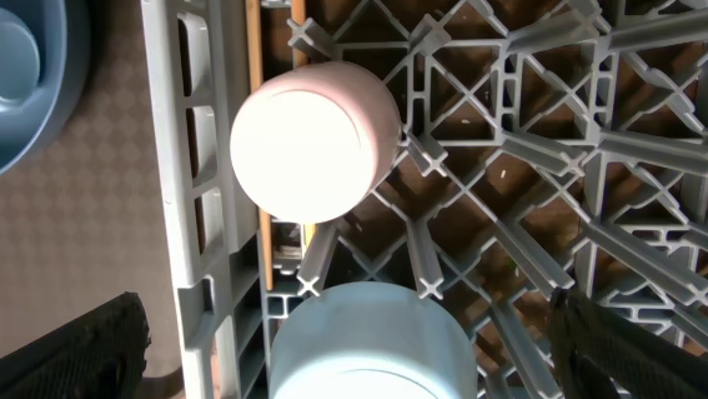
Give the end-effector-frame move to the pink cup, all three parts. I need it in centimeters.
Should be 1.0 cm left, 2.2 cm up and 6.7 cm forward.

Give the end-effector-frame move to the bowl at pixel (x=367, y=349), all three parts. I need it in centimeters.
Should be 1.3 cm right, 7.6 cm down and 6.3 cm forward.

